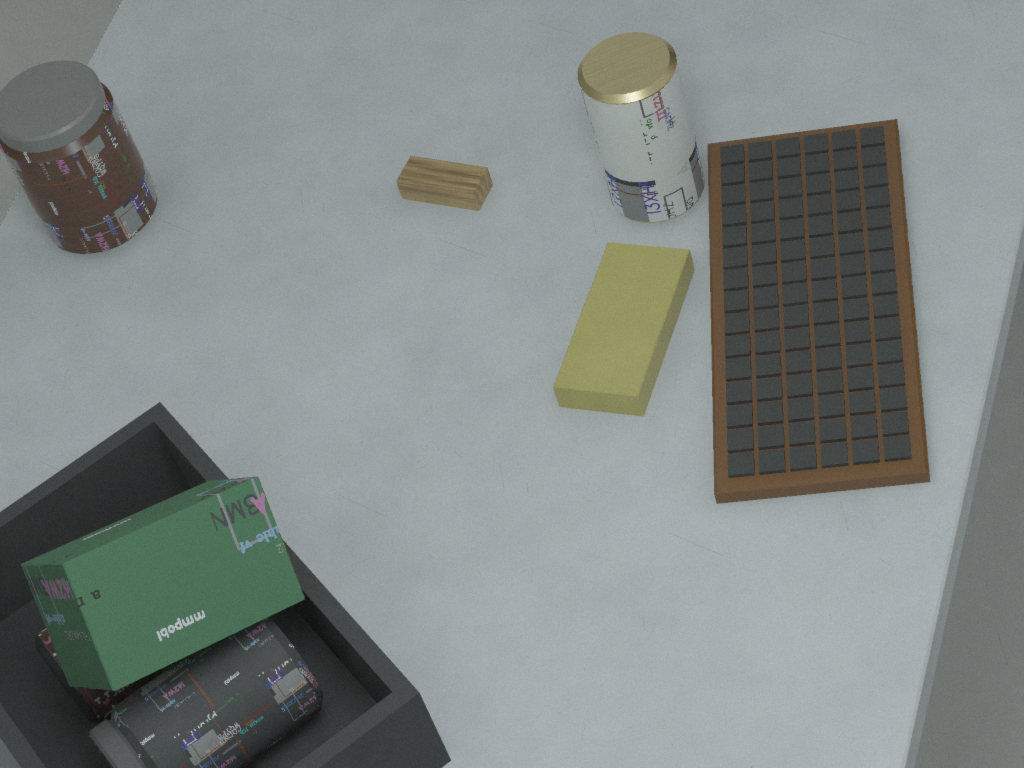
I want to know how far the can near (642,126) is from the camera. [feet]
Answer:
The can near (642,126) has a depth from the camera of 5 ft.
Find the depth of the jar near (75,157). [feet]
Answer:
The z-distance from the camera to the jar near (75,157) is 5 ft.
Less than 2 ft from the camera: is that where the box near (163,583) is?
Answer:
no
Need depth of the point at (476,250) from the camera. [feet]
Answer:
The z-distance from the camera to the point at (476,250) is 5 ft.
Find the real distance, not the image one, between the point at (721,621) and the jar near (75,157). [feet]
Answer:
The point at (721,621) and the jar near (75,157) are 2 ft apart.
